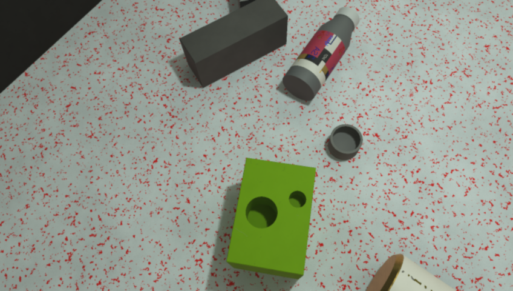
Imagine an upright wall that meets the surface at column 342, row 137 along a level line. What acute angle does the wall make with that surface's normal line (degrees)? 0
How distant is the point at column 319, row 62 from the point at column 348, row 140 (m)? 0.093
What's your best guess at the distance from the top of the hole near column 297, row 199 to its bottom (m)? 0.016
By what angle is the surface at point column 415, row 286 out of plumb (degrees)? 74
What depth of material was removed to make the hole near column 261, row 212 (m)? 0.030
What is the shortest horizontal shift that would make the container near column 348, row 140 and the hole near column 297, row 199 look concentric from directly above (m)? 0.099
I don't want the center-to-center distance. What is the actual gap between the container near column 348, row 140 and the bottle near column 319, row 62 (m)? 0.044
